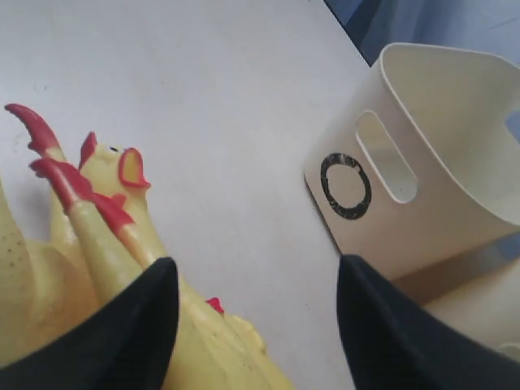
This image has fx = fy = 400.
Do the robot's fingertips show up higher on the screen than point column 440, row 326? Yes.
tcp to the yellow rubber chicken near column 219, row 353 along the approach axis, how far 2.9 centimeters more.
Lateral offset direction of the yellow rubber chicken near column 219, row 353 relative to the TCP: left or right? Confirmed: left.
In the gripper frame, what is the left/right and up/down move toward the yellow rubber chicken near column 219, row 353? Go 1.5 centimeters to the left and 5.4 centimeters down.
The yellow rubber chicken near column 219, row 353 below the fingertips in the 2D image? Yes.
